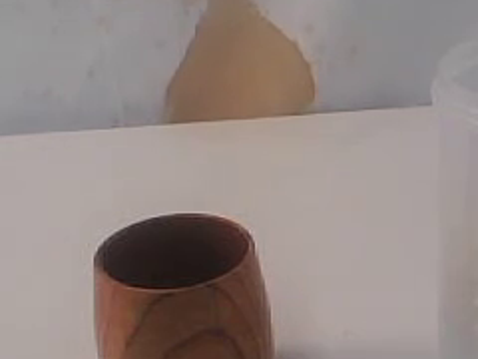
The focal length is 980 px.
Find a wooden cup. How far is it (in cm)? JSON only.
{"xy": [180, 290], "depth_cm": 36.9}
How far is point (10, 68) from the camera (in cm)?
71.7
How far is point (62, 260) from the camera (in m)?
0.550
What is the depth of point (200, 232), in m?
0.414
